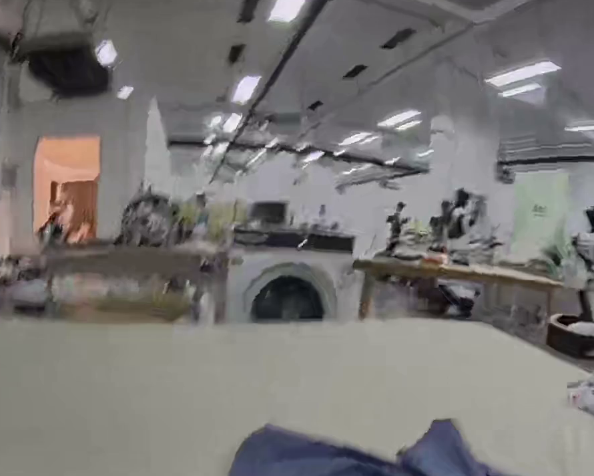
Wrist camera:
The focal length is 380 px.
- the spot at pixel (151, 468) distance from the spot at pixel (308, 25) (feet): 18
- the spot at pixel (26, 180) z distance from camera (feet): 18
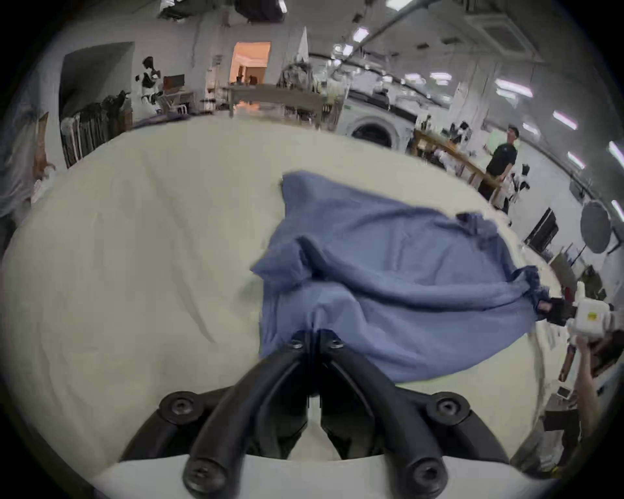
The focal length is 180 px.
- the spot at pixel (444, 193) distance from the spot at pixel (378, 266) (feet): 2
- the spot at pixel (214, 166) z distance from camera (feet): 1
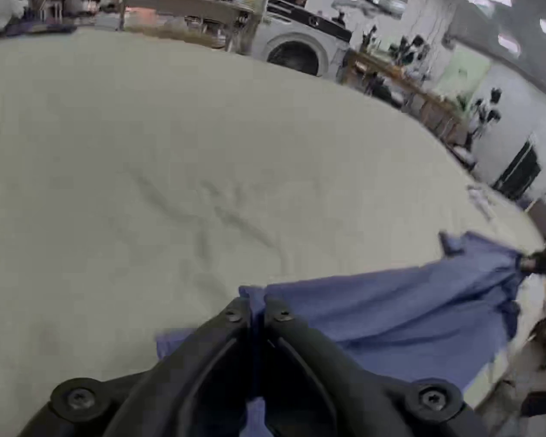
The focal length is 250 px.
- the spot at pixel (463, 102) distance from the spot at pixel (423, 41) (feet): 4
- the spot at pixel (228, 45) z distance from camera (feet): 5
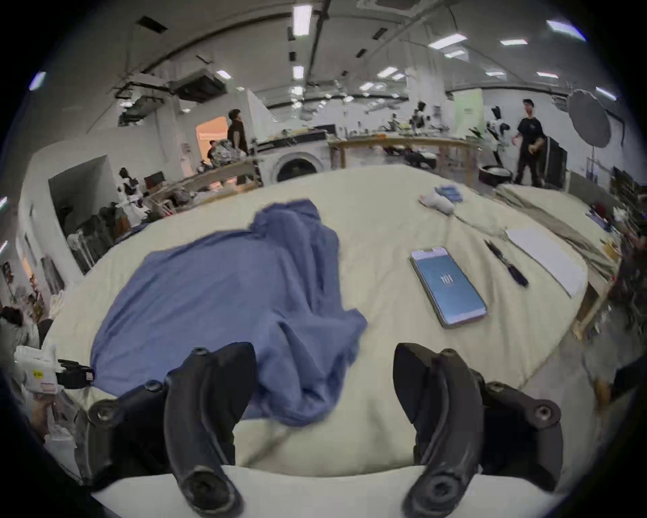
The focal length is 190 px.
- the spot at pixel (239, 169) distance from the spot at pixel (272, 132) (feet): 22
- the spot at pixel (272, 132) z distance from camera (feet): 21
